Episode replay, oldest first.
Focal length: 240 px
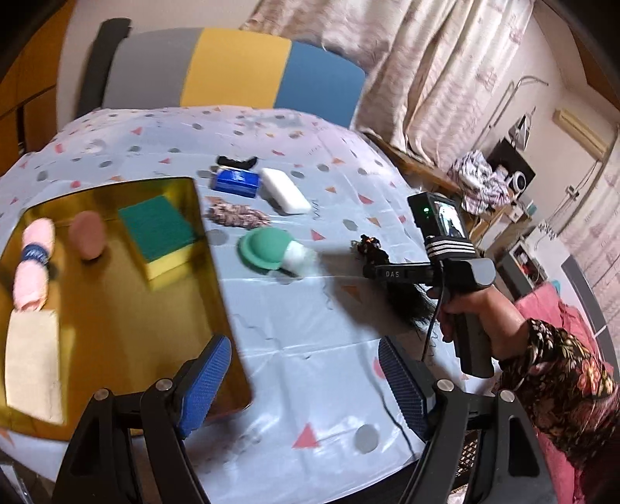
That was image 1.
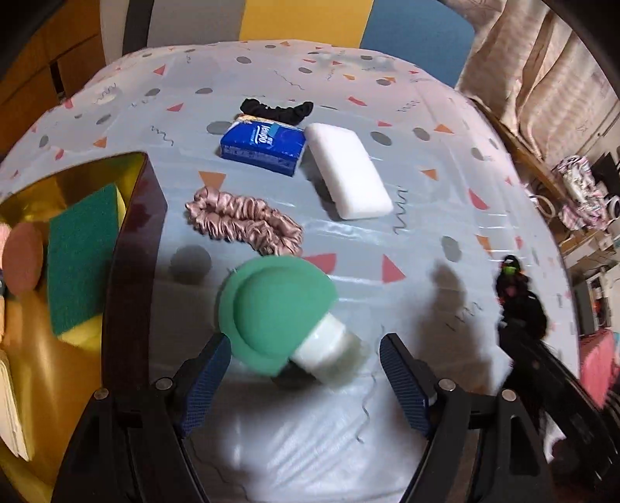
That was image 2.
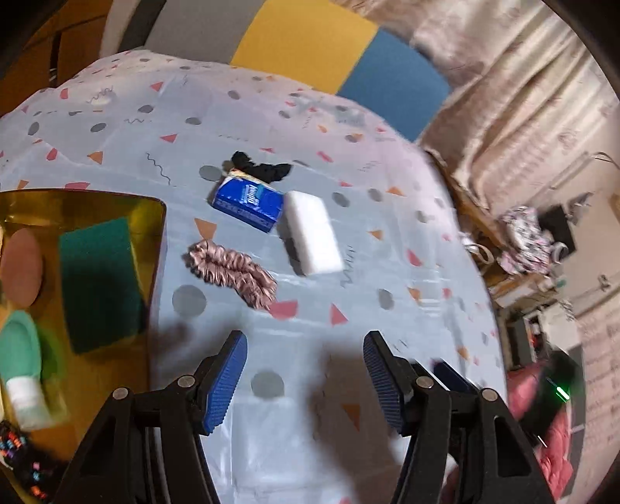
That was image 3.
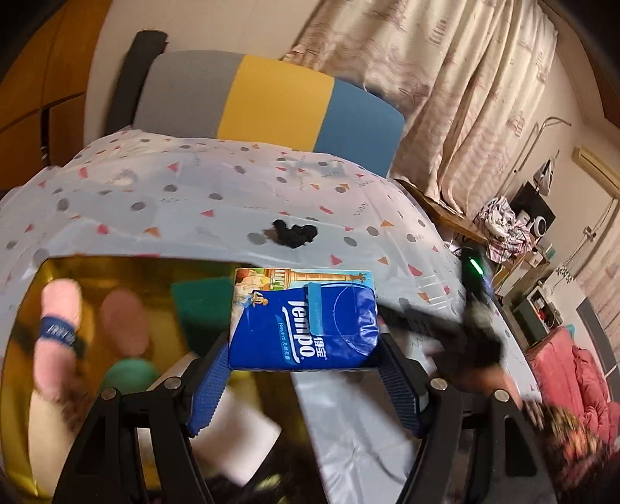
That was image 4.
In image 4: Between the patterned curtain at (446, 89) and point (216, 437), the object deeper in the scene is the patterned curtain at (446, 89).
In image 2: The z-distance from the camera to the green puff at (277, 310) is 12.6cm.
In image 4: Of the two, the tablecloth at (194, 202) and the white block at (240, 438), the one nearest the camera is the white block.
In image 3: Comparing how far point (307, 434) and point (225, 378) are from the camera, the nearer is point (225, 378).
